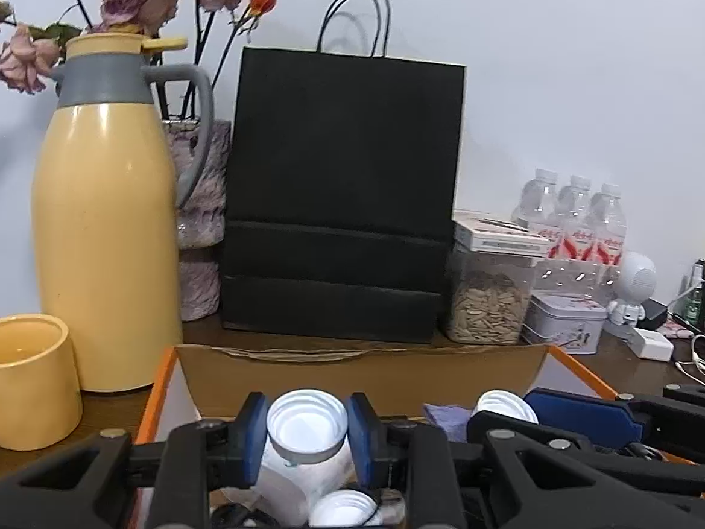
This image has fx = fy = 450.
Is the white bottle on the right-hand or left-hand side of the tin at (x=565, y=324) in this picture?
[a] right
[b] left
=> [b] left
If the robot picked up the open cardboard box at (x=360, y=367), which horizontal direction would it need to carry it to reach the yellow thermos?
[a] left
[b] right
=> [a] left
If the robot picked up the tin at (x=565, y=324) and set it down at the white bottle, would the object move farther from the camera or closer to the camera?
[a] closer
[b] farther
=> [a] closer
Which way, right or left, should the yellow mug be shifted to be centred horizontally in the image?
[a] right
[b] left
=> [a] right
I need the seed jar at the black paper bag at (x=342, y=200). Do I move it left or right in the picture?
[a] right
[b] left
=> [b] left
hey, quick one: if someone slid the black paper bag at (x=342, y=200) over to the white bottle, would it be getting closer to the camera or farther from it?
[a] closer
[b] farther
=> [a] closer
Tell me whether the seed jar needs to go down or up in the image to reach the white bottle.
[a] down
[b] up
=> [a] down
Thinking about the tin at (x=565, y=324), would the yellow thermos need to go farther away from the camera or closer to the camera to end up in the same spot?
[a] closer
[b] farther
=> [b] farther
